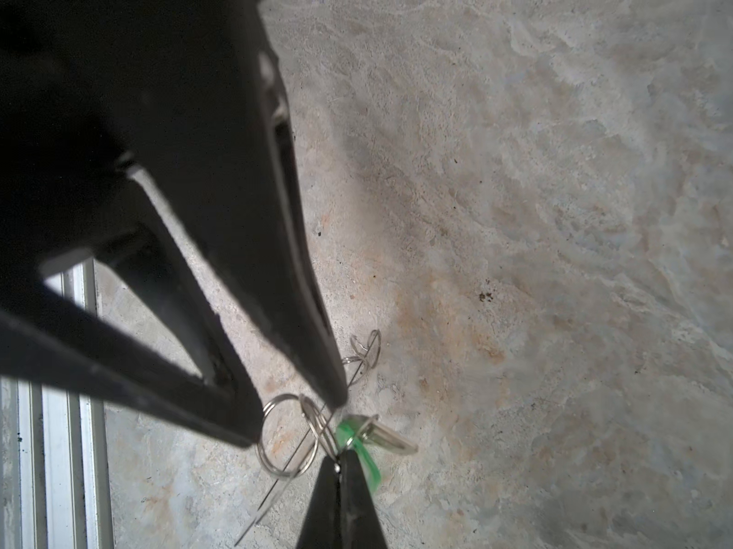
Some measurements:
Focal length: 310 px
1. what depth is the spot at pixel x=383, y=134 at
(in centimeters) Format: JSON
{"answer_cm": 28.9}
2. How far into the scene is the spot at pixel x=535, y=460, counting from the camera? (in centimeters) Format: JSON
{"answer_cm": 25.0}
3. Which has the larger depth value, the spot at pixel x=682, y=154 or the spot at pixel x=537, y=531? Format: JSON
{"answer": "spot at pixel x=682, y=154"}
